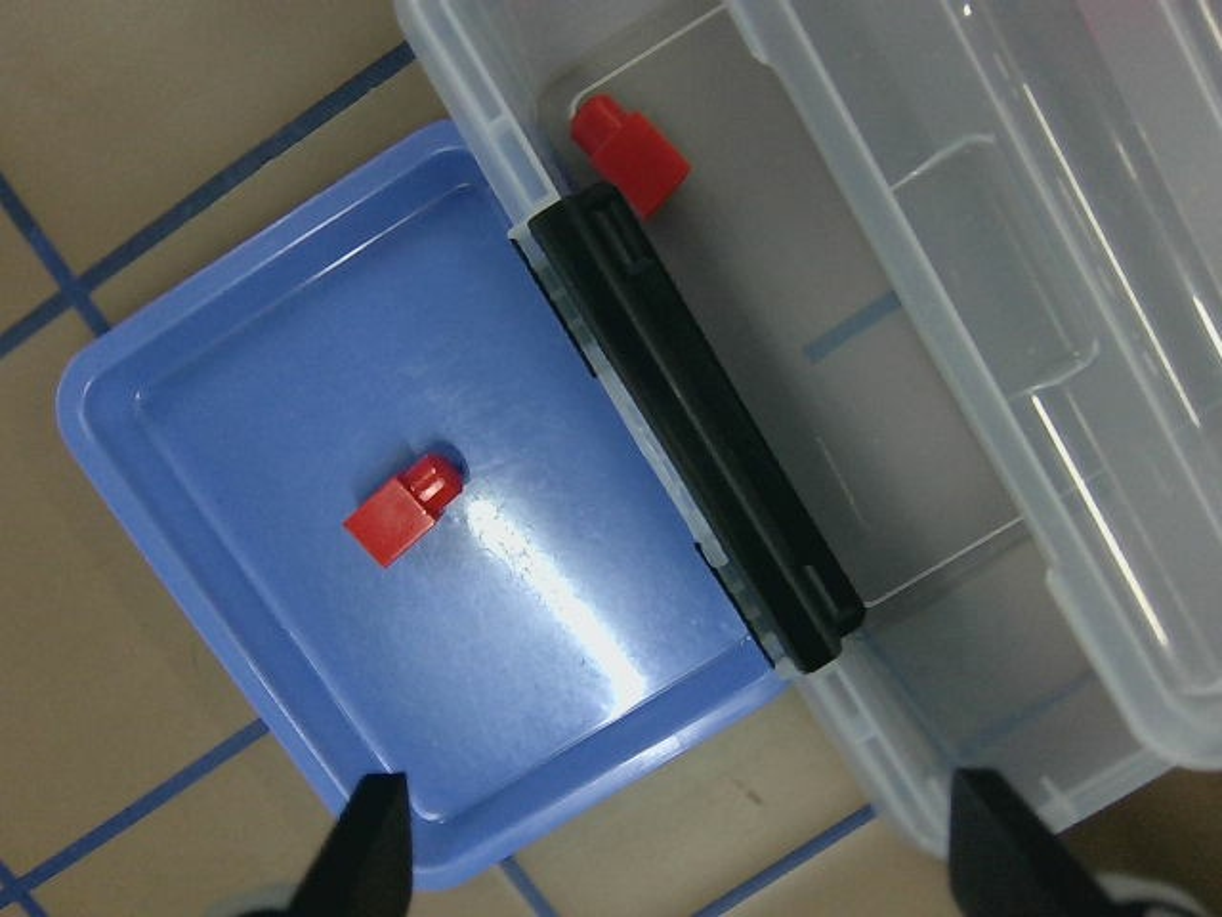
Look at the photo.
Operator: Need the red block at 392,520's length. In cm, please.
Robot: About 5.8cm.
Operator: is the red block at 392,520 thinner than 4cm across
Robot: yep
